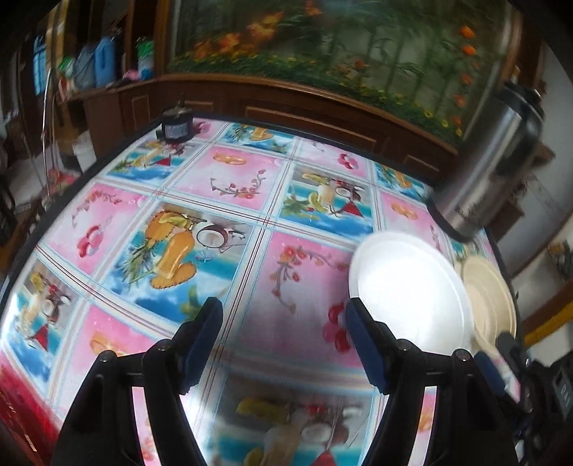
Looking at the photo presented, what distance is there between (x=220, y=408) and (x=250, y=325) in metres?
0.073

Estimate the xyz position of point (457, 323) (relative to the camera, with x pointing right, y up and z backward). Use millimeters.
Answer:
(168, -78, -153)

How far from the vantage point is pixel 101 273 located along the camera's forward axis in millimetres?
163

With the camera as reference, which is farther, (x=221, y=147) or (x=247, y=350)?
(x=221, y=147)

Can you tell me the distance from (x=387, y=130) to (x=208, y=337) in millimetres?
1105

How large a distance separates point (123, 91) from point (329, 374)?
1.399 meters

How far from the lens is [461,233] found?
0.285m

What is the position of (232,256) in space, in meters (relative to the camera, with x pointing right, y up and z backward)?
(-0.048, -0.013, -0.206)

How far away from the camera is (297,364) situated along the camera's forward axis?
15.4 cm

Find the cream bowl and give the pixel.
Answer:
(491, 297)

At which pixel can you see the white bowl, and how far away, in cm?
(408, 290), 20.1 cm

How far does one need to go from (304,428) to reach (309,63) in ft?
3.848

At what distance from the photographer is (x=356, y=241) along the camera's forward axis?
248 millimetres

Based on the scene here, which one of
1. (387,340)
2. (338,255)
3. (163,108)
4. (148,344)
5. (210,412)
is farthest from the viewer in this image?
(163,108)

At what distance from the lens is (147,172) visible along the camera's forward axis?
0.263 meters

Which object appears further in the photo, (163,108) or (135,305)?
(163,108)

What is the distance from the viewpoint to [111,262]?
0.172 meters

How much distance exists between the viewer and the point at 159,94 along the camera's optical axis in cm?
86.4

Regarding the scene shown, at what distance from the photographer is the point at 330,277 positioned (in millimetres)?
211
